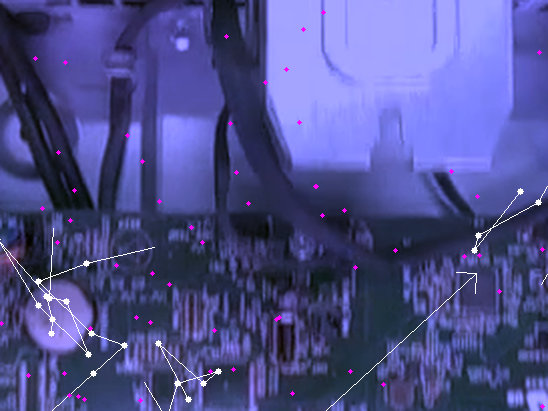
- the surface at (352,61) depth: 157 mm.
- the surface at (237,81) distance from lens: 165 mm.
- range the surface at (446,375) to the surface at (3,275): 135 mm.
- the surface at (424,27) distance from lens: 158 mm.
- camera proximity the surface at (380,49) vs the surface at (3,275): The surface at (380,49).
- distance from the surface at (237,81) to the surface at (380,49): 30 mm.
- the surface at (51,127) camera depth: 243 mm.
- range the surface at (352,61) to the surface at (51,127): 120 mm.
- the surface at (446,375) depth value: 242 mm.
